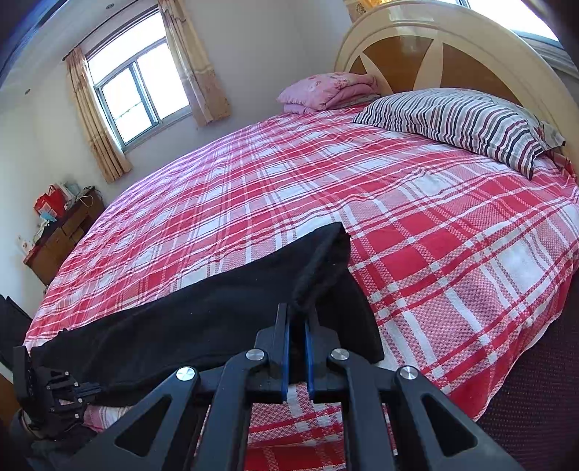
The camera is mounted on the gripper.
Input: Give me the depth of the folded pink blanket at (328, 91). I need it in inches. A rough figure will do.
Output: 37 inches.
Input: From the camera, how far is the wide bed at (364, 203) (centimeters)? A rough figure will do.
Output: 27 centimeters.
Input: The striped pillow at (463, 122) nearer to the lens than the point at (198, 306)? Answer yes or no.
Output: No.
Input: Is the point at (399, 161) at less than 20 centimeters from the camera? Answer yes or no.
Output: No.
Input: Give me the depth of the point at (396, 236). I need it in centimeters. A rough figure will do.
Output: 20 centimeters.
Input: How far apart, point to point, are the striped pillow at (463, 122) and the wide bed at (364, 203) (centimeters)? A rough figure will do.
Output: 34 centimeters.
